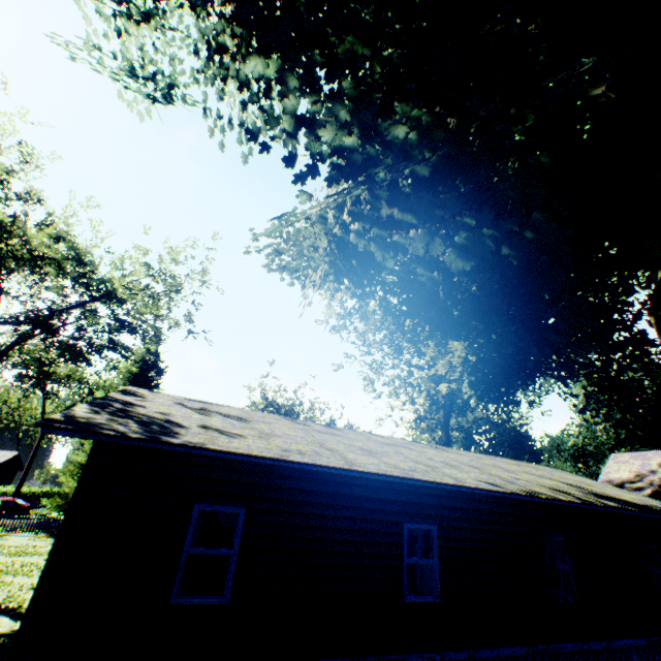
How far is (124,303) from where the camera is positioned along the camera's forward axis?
2047cm

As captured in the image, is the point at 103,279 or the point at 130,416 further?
the point at 103,279

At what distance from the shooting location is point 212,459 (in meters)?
7.05

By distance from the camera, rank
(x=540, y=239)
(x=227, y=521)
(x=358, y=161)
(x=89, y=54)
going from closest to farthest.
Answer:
1. (x=358, y=161)
2. (x=540, y=239)
3. (x=89, y=54)
4. (x=227, y=521)

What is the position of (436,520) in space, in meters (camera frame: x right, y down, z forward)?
(2.78, 4.97, 8.67)

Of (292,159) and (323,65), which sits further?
(292,159)

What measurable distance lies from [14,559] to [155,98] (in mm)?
21828

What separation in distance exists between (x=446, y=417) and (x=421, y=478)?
20.3m

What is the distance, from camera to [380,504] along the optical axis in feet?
26.9

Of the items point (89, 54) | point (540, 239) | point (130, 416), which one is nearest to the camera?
point (540, 239)

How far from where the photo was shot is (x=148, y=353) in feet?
101

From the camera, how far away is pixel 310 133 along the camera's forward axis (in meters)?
8.09

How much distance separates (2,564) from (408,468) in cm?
2000

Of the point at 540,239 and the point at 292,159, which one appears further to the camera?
the point at 540,239

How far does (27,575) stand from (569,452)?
78579 mm

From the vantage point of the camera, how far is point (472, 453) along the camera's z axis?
15789mm

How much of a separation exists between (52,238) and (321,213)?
1702 centimetres

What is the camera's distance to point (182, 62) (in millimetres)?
9500

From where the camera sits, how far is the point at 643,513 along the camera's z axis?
34.1 ft

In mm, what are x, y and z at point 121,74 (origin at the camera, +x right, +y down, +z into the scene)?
(-5755, -7033, 9094)

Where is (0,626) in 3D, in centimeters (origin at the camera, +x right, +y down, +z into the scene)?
(-913, 819, 915)

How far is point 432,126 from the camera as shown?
4.68 m

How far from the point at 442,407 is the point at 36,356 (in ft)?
154
